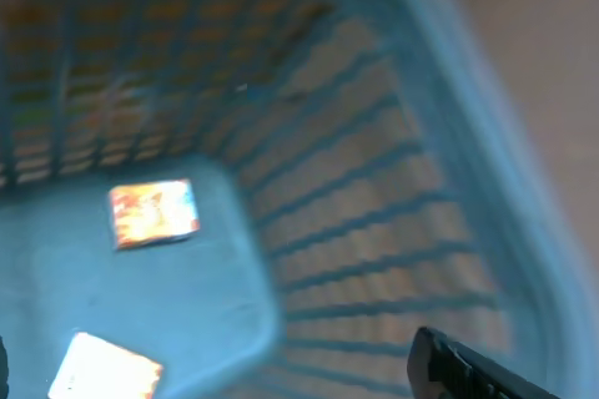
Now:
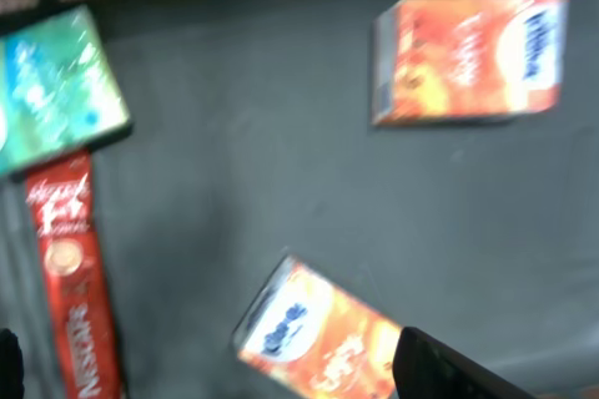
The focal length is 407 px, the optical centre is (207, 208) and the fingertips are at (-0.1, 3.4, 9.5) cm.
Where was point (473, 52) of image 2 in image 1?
[150, 209]
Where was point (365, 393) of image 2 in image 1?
out of view
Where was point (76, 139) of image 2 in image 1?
out of view
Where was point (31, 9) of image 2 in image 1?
out of view
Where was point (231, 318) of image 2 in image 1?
[46, 381]
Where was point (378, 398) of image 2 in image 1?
out of view
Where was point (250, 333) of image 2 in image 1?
[58, 385]
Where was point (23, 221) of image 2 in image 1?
out of view
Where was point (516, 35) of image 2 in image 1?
[168, 199]
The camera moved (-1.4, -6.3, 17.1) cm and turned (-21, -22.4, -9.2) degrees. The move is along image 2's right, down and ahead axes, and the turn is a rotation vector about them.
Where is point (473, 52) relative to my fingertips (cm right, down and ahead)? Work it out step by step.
Match in image 1: (150, 209)
Lens distortion: small
Corrected for the turn = (150, 209) rotated by (21, 22.4, 9.2) degrees = (329, 53)
Disparity in x = 329 - 473 = -144 px
Pixels from centre = 329 - 207 = 122 px
Depth = (focal length * move right - pixels from centre * move ahead) / disparity = (407 * (-1.4) - 122 * 17.1) / (-144) = (-569.8 - 2086.2) / (-144) = -2656 / (-144) = 18.4 cm
Right of the camera: about 12.2 cm
Down from the camera: about -7.2 cm
Offset = (right, down, depth) - fingertips = (12.2, -7.2, 18.4) - (-0.1, 3.4, 9.5) = (12.3, -10.6, 8.9) cm
Between the fingers? no
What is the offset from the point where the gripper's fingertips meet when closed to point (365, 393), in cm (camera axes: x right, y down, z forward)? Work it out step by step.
Match in image 1: out of view, so can't triangulate
Estimated depth: about 18.6 cm
Right of the camera: about 7.3 cm
Down from the camera: about 8.6 cm
Offset = (right, down, depth) - fingertips = (7.3, 8.6, 18.6) - (-0.1, 3.4, 9.5) = (7.4, 5.2, 9.1) cm
Between the fingers? no
